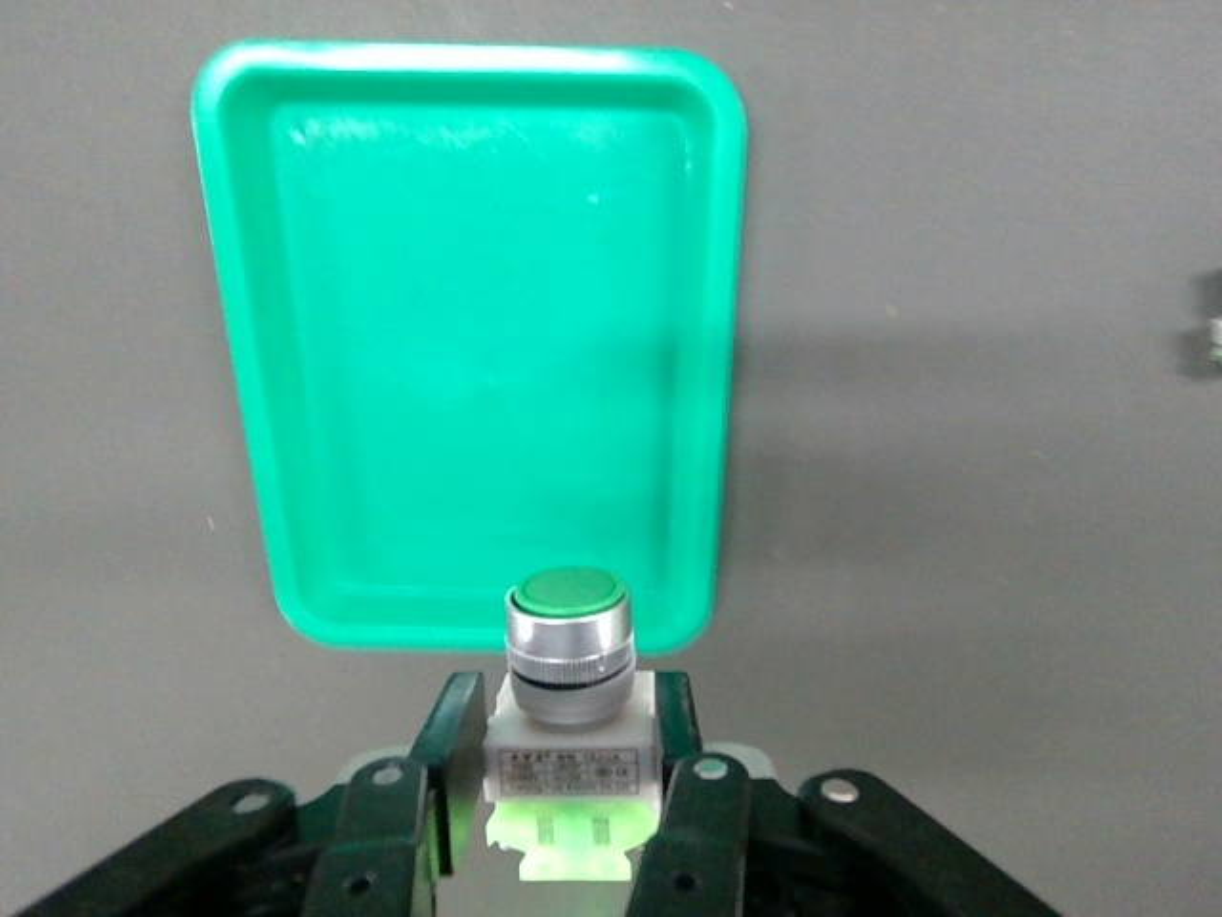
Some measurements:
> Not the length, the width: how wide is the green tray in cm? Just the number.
26.2
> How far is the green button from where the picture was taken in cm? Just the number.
16.2
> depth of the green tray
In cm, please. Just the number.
39.5
